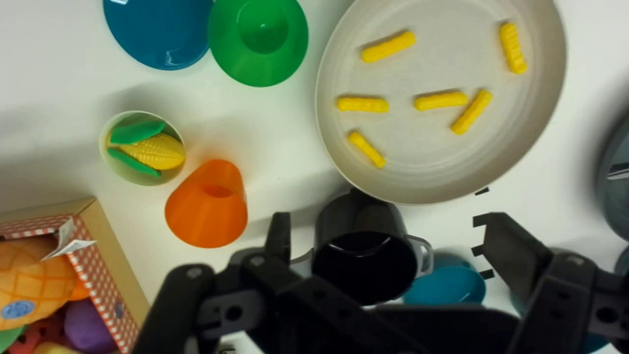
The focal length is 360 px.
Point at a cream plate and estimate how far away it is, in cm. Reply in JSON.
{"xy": [432, 157], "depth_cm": 41.3}
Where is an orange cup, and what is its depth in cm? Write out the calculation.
Pixel: (206, 212)
Edges: (185, 180), (240, 235)
Apparent span = √((240 − 185)² + (235 − 180)²) = 78 px
Physical span ≈ 7.6 cm
Depth = focal length × physical span ÷ apparent span = 360 × 7.6 ÷ 78 = 35.1 cm
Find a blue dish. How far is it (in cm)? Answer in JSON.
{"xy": [162, 35], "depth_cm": 33.6}
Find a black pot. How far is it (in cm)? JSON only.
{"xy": [363, 216], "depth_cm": 38.0}
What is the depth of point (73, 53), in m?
0.345
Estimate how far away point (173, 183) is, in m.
0.408
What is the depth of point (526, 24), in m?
0.345
